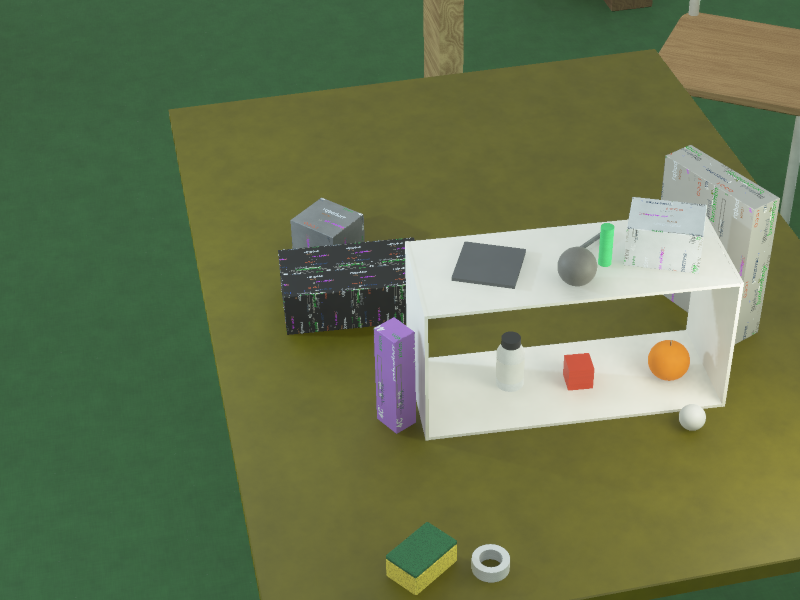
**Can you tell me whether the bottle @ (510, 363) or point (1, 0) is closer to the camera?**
bottle @ (510, 363)

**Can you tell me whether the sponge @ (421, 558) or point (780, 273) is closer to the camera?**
sponge @ (421, 558)

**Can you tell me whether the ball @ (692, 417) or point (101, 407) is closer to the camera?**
ball @ (692, 417)

